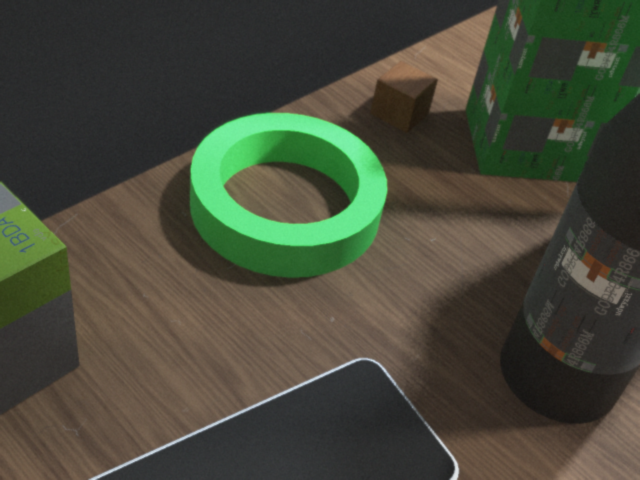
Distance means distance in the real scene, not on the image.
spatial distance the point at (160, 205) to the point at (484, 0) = 176 cm
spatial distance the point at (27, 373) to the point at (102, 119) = 129 cm
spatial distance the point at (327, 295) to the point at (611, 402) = 15 cm
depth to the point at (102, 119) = 161 cm
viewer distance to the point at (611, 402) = 41 cm
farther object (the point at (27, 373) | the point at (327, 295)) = The point at (327, 295)
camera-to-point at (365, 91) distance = 58 cm
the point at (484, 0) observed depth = 208 cm
